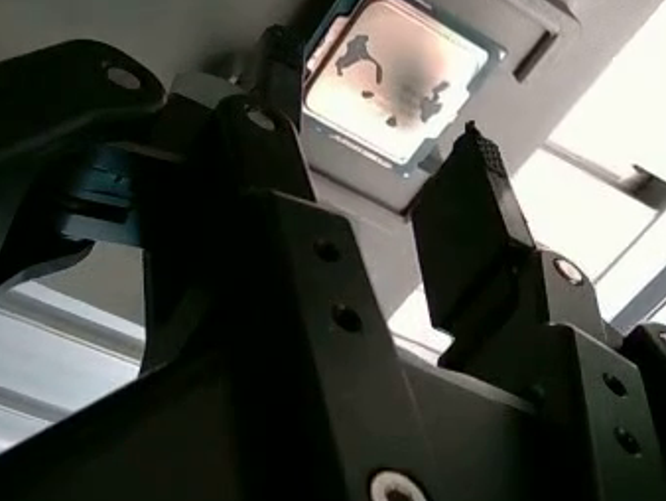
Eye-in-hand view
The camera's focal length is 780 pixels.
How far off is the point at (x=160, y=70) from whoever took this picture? approximately 176 millimetres
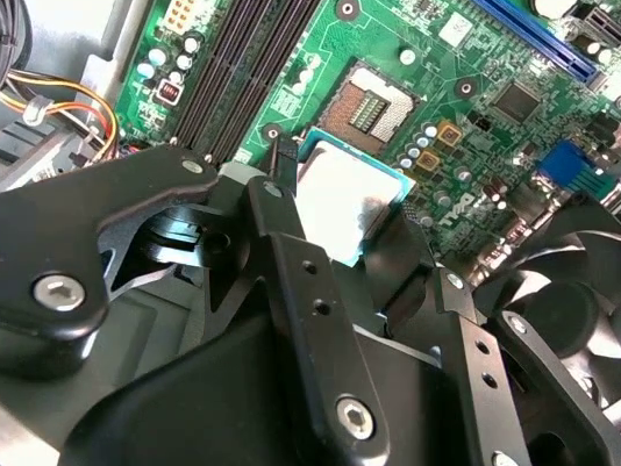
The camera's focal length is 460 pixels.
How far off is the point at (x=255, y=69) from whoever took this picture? approximately 228 millimetres
